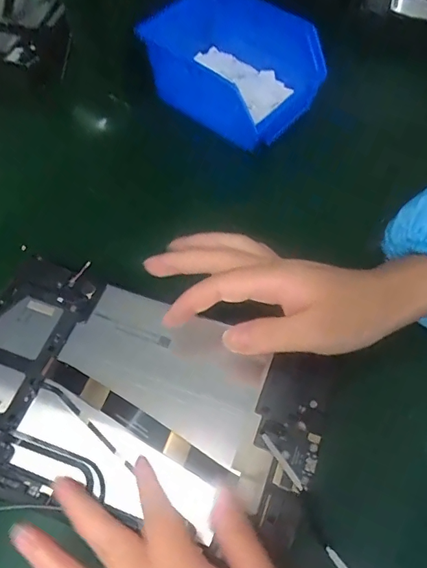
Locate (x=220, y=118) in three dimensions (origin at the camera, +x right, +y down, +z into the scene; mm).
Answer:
(7, -147, 413)

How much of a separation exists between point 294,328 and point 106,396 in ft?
0.413

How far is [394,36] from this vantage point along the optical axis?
51.5 cm

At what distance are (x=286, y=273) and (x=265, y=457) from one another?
115 millimetres

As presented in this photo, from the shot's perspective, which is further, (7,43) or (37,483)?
(7,43)

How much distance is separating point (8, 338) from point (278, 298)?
0.620 ft

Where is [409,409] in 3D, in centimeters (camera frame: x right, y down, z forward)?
(13.5, 8.7, 30.9)

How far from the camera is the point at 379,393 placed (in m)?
0.314

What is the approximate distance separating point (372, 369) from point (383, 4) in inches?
16.09

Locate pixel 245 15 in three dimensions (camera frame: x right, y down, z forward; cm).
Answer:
(3.0, -25.0, 43.8)

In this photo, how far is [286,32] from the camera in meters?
0.421

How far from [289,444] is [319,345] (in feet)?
0.217

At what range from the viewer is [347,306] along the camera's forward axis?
0.272 metres

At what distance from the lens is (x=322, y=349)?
26.6 centimetres

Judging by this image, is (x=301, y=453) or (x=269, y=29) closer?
(x=301, y=453)

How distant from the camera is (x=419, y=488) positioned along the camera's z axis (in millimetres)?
294

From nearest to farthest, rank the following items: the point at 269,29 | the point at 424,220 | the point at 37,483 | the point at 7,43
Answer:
the point at 37,483
the point at 424,220
the point at 269,29
the point at 7,43

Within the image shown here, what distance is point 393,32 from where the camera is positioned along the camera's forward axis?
51.0 centimetres

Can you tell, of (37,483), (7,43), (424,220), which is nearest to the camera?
(37,483)

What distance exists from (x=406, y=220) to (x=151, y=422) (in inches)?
8.58

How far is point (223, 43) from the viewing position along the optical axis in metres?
0.473

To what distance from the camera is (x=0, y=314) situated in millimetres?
327

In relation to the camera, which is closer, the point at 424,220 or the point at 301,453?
the point at 301,453
